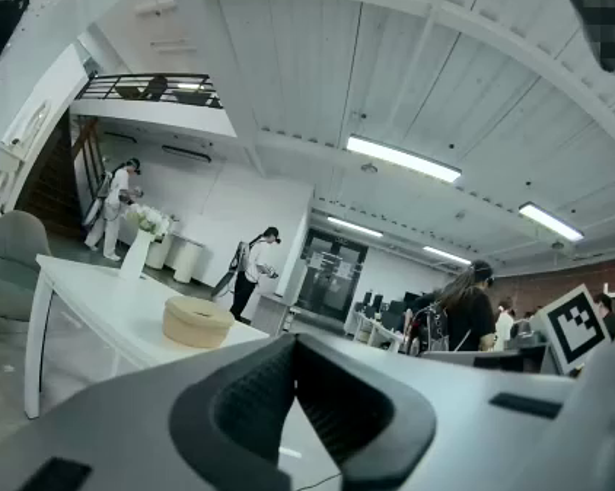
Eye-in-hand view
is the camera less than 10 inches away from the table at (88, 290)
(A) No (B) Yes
A
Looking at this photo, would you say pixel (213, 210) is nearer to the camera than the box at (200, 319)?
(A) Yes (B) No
B
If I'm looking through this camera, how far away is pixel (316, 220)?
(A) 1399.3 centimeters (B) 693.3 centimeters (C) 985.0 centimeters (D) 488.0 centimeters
D
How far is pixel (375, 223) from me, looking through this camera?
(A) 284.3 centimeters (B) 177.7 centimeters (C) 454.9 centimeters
C
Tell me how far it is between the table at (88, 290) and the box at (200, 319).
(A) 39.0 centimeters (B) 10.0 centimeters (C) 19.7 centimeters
A
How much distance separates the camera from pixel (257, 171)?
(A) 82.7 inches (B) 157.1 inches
B
